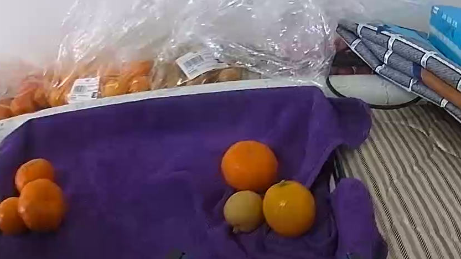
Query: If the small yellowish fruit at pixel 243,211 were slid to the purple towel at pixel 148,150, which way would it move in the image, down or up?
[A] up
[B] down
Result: [A] up
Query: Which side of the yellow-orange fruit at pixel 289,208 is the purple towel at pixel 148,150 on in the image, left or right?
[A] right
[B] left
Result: [B] left
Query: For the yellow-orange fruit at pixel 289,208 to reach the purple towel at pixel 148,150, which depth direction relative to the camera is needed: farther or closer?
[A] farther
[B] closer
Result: [A] farther
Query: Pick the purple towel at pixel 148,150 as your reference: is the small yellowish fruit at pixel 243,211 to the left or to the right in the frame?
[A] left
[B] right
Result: [B] right
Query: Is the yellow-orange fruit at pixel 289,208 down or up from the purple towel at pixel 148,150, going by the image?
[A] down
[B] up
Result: [A] down
